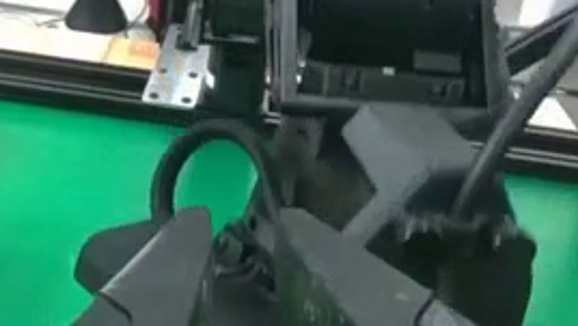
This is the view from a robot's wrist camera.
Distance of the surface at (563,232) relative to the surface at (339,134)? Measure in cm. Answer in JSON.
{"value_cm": 43.0}
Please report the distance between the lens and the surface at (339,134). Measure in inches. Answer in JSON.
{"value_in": 9.1}
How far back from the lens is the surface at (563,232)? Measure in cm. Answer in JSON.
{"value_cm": 60.5}
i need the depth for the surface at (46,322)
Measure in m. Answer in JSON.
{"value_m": 0.417}
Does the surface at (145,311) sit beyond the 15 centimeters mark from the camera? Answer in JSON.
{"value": false}
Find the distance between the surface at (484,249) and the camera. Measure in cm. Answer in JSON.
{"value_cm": 20.1}
